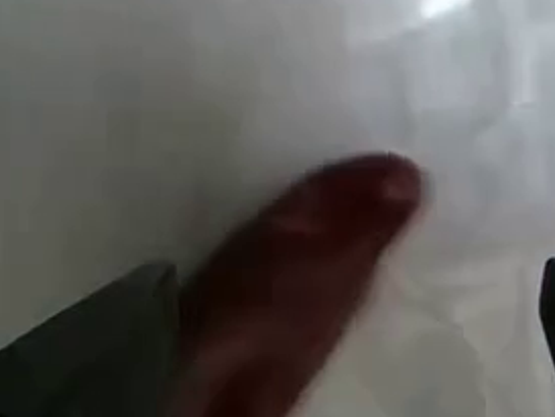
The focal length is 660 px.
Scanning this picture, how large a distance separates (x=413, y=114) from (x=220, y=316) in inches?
2.40

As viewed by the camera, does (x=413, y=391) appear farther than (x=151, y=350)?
Yes

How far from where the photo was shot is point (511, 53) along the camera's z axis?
14.2 cm

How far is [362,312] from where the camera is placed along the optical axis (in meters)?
0.154

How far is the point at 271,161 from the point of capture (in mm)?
147

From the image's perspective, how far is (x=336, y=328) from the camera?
0.474 ft

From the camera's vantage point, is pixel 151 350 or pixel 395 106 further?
pixel 395 106

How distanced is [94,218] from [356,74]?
6.7cm

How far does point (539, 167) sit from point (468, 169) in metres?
0.016

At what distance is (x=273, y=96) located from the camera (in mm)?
144

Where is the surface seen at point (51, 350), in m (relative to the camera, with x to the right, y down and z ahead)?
(-0.025, 0.016, 0.075)

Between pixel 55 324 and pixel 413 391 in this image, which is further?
pixel 413 391

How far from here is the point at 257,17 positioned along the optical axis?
14.0 cm

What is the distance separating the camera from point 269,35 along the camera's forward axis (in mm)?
141

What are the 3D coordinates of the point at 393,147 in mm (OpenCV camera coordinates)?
(26, -14, 146)

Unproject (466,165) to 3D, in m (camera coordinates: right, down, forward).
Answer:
(0.043, -0.010, 0.147)

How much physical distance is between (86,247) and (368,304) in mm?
66

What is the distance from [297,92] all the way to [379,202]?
0.030 m

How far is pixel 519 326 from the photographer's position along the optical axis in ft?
0.510

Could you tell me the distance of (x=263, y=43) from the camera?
5.56 inches
